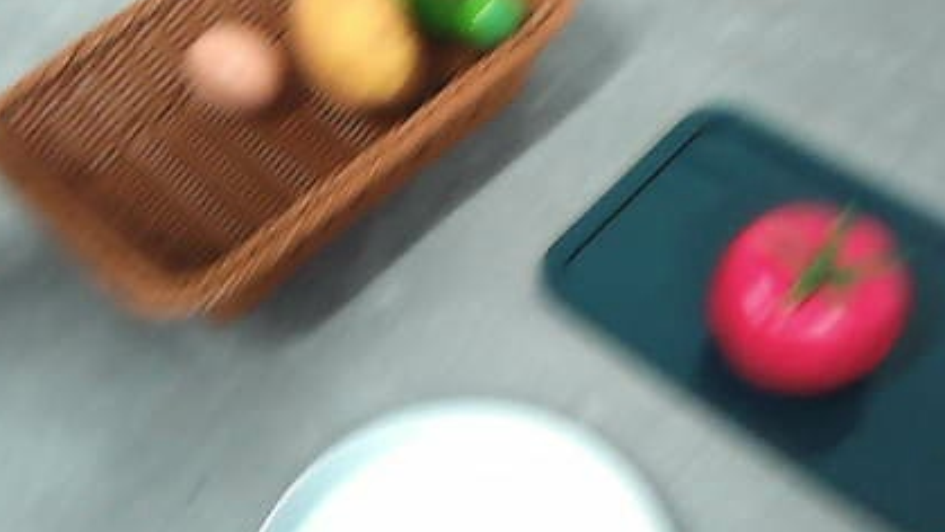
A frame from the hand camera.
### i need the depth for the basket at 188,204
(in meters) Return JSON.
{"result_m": 0.555}

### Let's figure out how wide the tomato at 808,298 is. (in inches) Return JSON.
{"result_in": 3.3}

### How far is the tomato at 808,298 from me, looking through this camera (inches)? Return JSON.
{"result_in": 16.7}

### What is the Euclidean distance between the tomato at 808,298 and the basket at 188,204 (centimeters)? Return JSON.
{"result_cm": 33.0}

